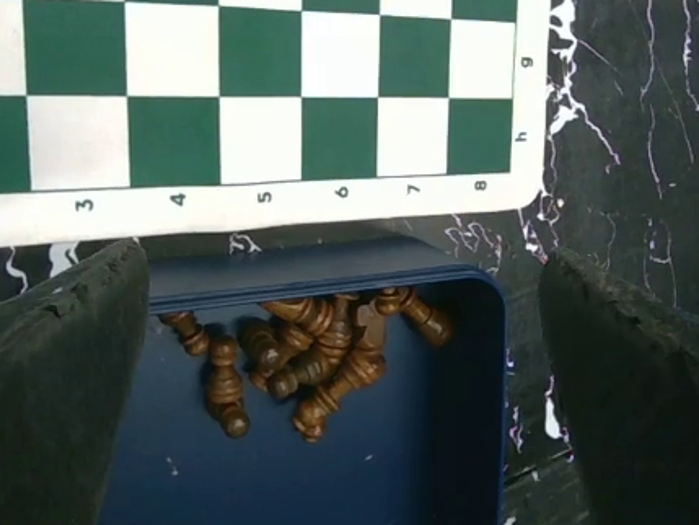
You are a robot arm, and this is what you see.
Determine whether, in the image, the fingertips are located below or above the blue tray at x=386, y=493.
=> Above.
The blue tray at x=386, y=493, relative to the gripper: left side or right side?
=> Right.
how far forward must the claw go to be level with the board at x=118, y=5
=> 14.5 centimetres.
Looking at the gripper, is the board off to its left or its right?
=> Left.
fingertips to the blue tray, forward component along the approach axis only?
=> 2.1 centimetres.
